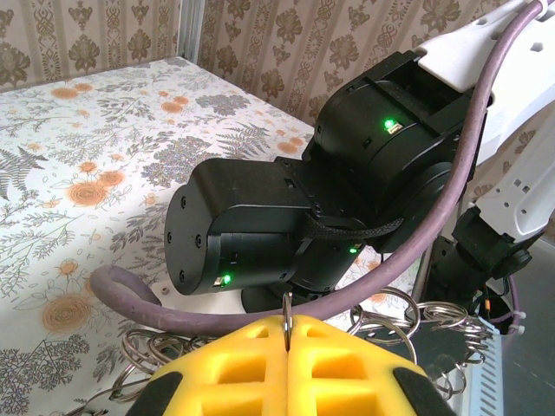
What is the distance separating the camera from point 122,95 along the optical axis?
2.099ft

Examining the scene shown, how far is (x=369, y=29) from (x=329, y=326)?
73.5 centimetres

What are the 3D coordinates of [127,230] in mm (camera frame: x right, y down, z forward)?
(-188, 28, 415)

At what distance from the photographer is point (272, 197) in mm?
163

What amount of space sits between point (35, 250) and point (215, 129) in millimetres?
373

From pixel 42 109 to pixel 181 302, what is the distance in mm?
417

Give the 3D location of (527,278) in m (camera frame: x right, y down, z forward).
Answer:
(0.432, 0.123, 0.584)

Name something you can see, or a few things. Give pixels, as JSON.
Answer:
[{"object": "keyring", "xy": [286, 310]}, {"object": "purple cable", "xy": [130, 300]}]

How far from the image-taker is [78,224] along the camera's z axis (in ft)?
1.318

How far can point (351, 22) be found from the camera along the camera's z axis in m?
0.691

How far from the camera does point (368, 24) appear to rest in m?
0.677

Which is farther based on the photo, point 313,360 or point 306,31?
point 306,31

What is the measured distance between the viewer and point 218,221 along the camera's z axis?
150 millimetres

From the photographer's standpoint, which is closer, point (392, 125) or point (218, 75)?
point (392, 125)

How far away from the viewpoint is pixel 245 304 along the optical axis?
26.4cm

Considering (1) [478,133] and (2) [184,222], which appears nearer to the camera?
(1) [478,133]

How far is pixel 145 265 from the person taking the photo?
38.7cm

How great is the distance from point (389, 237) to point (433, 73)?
0.090m
